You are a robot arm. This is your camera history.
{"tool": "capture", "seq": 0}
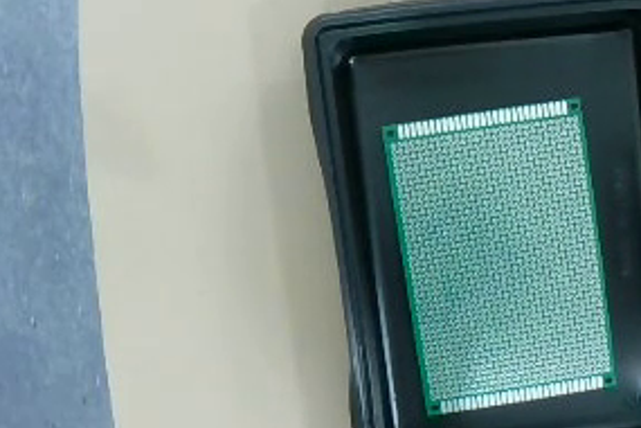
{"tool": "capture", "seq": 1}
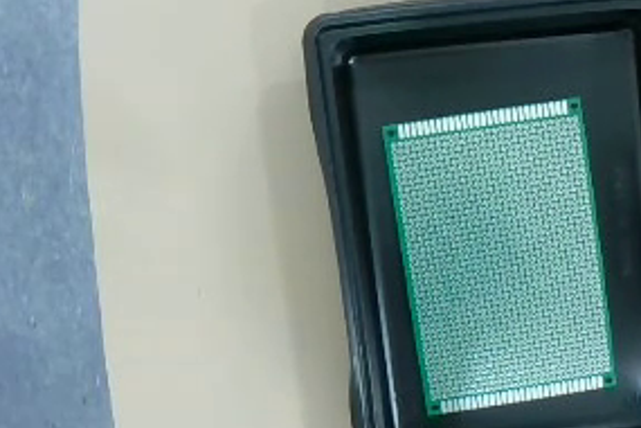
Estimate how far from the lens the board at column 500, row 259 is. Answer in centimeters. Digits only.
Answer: 32.4
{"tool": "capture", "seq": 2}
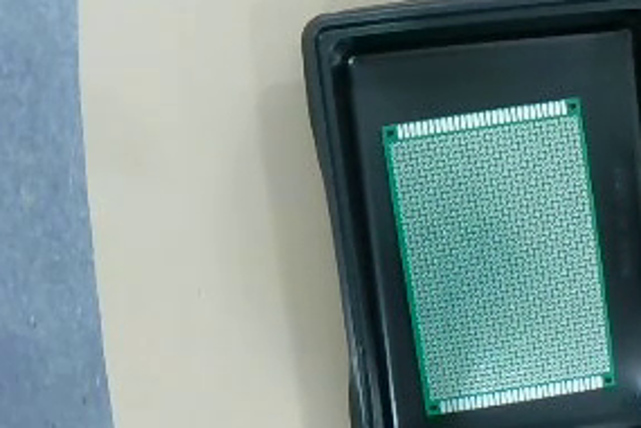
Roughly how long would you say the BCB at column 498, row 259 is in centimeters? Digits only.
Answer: 12.0
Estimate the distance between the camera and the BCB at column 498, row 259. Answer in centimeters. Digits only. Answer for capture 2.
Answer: 32.4
